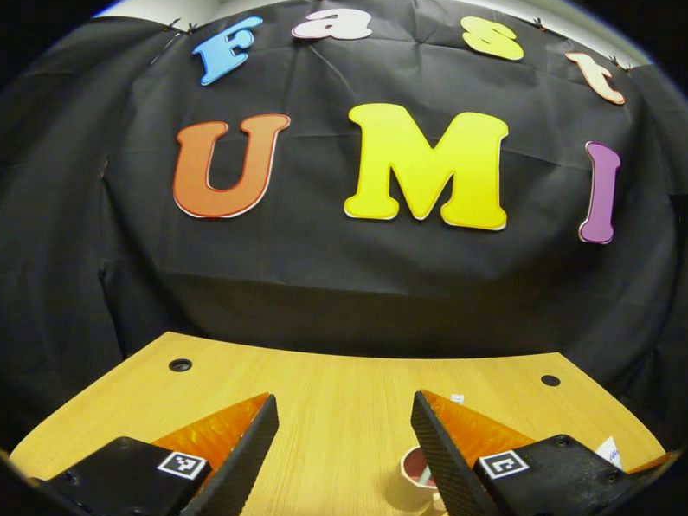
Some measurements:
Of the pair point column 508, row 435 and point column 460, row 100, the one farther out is point column 460, row 100.
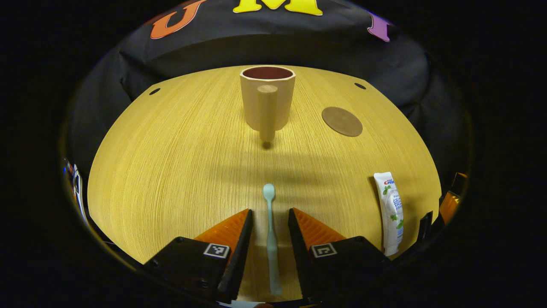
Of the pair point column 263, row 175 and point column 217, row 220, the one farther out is point column 263, row 175.
